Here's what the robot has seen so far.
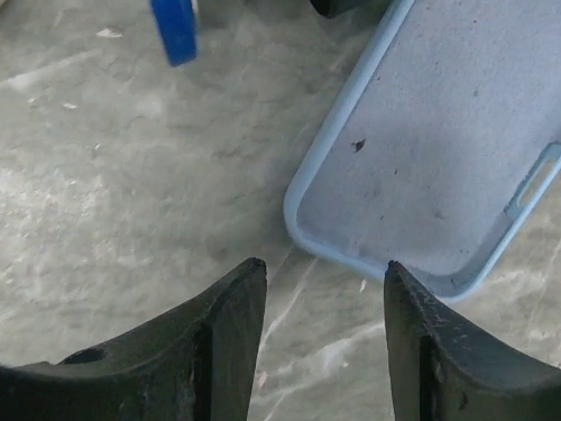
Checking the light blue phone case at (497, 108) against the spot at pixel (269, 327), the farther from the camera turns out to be the spot at pixel (269, 327).
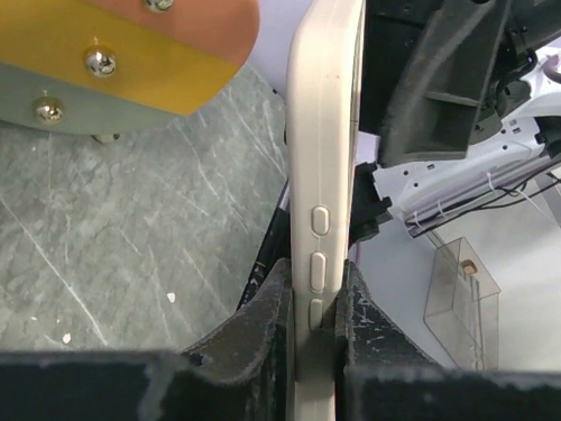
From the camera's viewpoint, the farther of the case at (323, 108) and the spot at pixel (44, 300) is the spot at pixel (44, 300).
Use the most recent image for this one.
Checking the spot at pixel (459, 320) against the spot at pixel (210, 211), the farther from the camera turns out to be the spot at pixel (459, 320).
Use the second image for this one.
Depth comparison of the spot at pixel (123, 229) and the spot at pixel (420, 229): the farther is the spot at pixel (420, 229).
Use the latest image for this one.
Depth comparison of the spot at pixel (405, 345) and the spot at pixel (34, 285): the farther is the spot at pixel (34, 285).
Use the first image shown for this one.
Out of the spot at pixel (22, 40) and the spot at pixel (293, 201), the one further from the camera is the spot at pixel (293, 201).
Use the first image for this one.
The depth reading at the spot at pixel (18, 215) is 6 inches.
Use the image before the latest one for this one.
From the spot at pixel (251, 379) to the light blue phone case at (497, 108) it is 4 inches.
